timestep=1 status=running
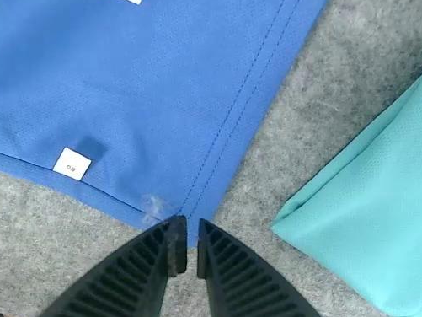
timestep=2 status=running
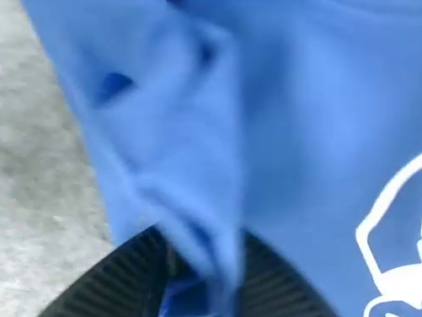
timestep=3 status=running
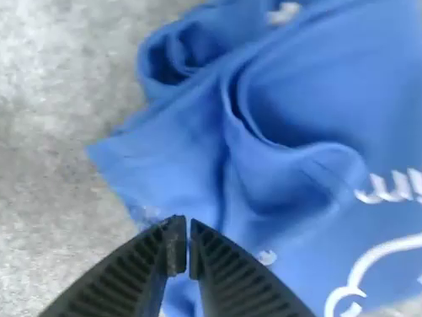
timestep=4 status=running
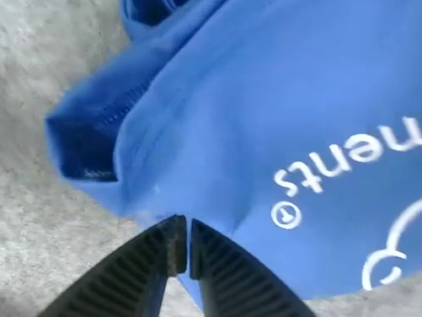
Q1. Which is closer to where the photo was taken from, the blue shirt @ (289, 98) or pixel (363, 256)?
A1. The blue shirt @ (289, 98).

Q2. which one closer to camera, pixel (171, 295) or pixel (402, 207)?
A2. Pixel (402, 207) is the nearer one.

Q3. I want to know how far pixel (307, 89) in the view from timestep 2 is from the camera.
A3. It's roughly 12 centimetres from the lens.

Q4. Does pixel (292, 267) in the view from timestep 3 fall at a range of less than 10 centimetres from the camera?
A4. No.

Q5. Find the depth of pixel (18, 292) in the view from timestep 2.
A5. Close to 17 centimetres.

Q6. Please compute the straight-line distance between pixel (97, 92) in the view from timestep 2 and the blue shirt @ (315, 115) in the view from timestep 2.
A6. Just about 7 centimetres.

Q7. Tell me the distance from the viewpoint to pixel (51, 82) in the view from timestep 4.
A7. Looks like 16 centimetres.

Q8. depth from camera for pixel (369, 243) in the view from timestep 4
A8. 18 centimetres or so.

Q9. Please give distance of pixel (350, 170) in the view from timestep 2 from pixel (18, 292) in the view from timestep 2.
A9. I'd say 15 centimetres.

